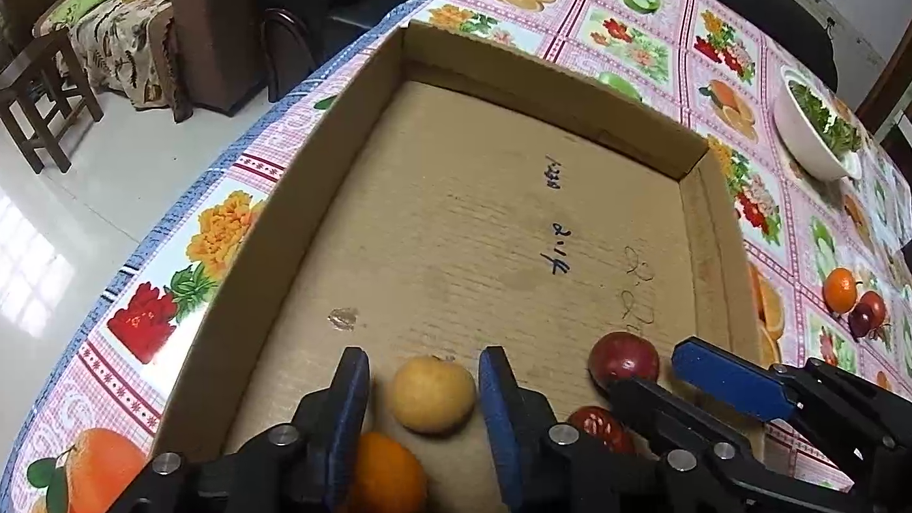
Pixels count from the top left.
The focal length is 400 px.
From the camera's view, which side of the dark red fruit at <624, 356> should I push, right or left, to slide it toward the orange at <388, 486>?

right

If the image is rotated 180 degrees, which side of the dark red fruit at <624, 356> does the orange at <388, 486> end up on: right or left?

right

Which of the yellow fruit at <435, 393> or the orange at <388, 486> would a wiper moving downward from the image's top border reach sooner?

the yellow fruit

